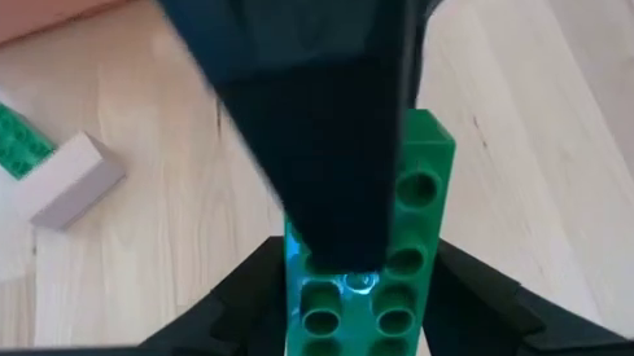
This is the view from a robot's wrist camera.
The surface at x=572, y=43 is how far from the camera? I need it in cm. 27.0 cm.
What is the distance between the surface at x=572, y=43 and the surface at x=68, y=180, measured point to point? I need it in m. 0.329 m.
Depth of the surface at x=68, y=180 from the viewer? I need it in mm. 252 mm.
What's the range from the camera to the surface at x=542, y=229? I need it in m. 0.236 m.
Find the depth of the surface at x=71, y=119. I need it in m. 0.300 m.
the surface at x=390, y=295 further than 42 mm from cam Yes.
